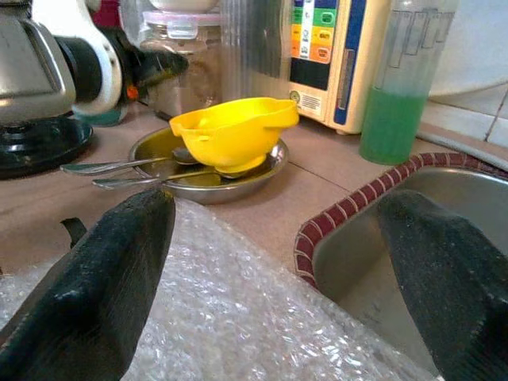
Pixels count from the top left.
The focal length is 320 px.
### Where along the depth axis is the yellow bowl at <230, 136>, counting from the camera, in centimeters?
28.3cm.

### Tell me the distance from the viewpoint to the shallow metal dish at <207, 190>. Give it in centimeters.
27.0cm.

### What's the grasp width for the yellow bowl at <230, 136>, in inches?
4.2in.

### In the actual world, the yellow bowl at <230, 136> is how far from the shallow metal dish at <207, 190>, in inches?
2.1in.

